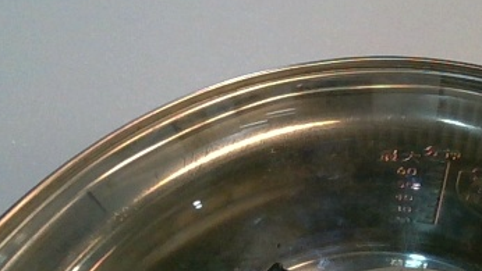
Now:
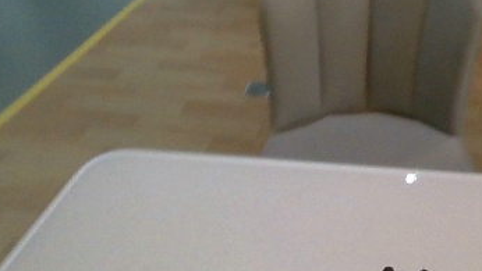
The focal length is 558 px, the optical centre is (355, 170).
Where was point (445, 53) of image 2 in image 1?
out of view
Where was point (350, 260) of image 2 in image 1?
[206, 51]
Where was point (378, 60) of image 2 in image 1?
out of view
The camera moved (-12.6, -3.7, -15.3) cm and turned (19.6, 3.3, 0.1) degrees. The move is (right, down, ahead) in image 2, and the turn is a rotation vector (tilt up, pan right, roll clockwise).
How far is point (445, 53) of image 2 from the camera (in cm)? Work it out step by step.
In image 1: out of view, so can't triangulate
Depth ≈ 108.5 cm
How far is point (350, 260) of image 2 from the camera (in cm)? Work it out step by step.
In image 1: (206, 51)
Lens distortion: small
Corrected for the turn = (206, 51) rotated by (-19.6, -3.3, -0.1) degrees = (173, 244)
Parallax in x = 173 - 350 = -177 px
Pixels from centre = 173 - 355 = -182 px
Depth = (focal length * move right - pixels from centre * move ahead) / parallax = (558 * (-12.6) - (-182) * (-15.3)) / (-177) = (-7030.8 - 2784.6) / (-177) = -9815.4 / (-177) = 55.5 cm
